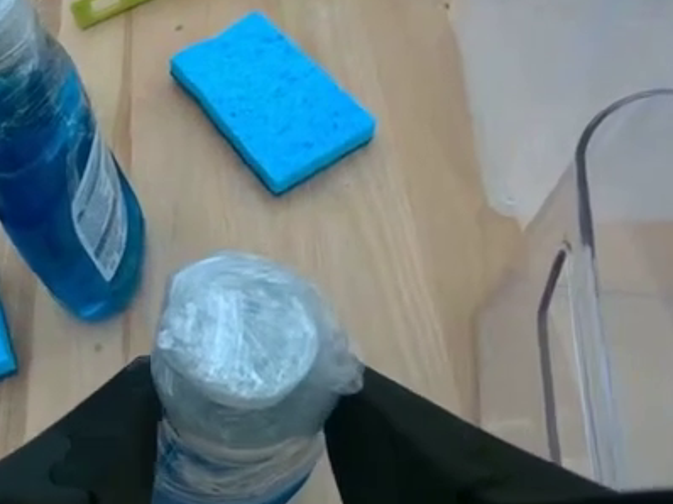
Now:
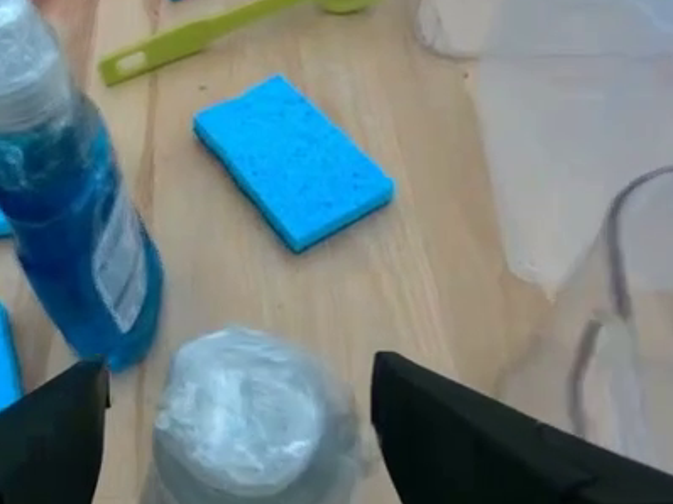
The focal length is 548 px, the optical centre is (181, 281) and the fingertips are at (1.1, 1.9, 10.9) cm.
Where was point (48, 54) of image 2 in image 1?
out of view
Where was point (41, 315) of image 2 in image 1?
[23, 266]
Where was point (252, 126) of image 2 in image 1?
[231, 66]
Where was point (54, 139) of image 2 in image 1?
[22, 84]
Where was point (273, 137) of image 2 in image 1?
[252, 77]
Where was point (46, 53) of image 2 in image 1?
out of view
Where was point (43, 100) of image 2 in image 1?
[7, 43]
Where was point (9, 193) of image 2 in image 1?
out of view
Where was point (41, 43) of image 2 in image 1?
out of view
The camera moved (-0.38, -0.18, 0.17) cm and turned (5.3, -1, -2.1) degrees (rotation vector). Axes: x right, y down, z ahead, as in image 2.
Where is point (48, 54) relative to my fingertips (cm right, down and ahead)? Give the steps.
Same point in image 1: out of view, so can't triangulate
Estimated depth ≈ 14.1 cm
Right of the camera = (x − centre x) × depth / focal length = (48 − 181) × 14.1 / 548 = -3.4 cm
Down from the camera = (y − centre y) × depth / focal length = (54 − 281) × 14.1 / 548 = -5.8 cm
From the fingertips = (right, down, depth) − fingertips = (-3.4, -5.8, 14.1) − (1.1, 1.9, 10.9) = (-4.5, -7.7, 3.2) cm
If I closed now, would that point be between the fingertips? no
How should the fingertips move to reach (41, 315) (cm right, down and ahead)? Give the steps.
Same point in image 1: (23, 266)
Lens distortion: small
With the camera's turn undone = (23, 266) rotated by (-5.3, 1, 2.1) degrees = (33, 311)
Parallax in x = 33 − 41 = -8 px, too small to triangulate
Estimated depth ≈ 27.9 cm
Right of the camera = (x − centre x) × depth / focal length = (41 − 181) × 27.9 / 548 = -7.1 cm
Down from the camera = (y − centre y) × depth / focal length = (315 − 281) × 27.9 / 548 = 1.7 cm
From the fingertips = (right, down, depth) − fingertips = (-7.1, 1.7, 27.9) − (1.1, 1.9, 10.9) = (-8.2, -0.2, 17.0) cm
If I closed now, would that point be between the fingertips? no
